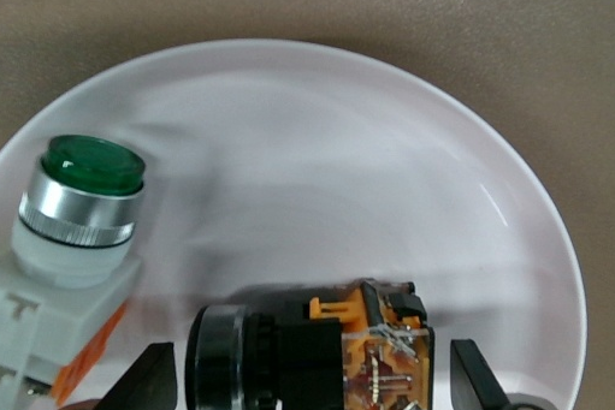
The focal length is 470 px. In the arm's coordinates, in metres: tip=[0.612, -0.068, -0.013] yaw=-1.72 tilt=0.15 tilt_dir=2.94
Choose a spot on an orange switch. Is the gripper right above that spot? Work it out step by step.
Orange switch: pixel (312, 370)
Going straight down, the gripper lands at: (312, 349)
Error right in the image ≈ 0.002 m
Error up in the image ≈ 0.019 m, after correcting for the viewing angle (in raw pixels, the point is below the landing spot)
Image right, in the arm's axes = (cos(yaw), sin(yaw)) = (cos(-1.72), sin(-1.72)) = (-0.149, -0.989)
Image up, in the arm's axes = (-sin(yaw), cos(yaw)) = (0.989, -0.149)
Move = error right × image right + error up × image up = 0.002 × (-0.149, -0.989) + 0.019 × (0.989, -0.149) = (0.018, -0.005) m
Goal = tip + move = (0.612, -0.068) + (0.018, -0.005) = (0.630, -0.073) m
Distance to move = √(0.018² + (-0.005)²) = 0.019 m
Lined up (within 0.02 m)? 0.019 < 0.02, so yes
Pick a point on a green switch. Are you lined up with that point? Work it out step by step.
Green switch: pixel (57, 249)
Going straight down, the gripper lands at: (312, 349)
Error right in the image ≈ -0.057 m
Error up in the image ≈ 0.056 m
Image right, in the arm's axes = (cos(yaw), sin(yaw)) = (cos(-1.72), sin(-1.72)) = (-0.149, -0.989)
Image up, in the arm's axes = (-sin(yaw), cos(yaw)) = (0.989, -0.149)
Move = error right × image right + error up × image up = -0.057 × (-0.149, -0.989) + 0.056 × (0.989, -0.149) = (0.064, 0.048) m
Goal = tip + move = (0.612, -0.068) + (0.064, 0.048) = (0.676, -0.020) m
Distance to move = √(0.064² + 0.048²) = 0.080 m
Lined up (within 0.02 m)? 0.080 ≥ 0.02, so no
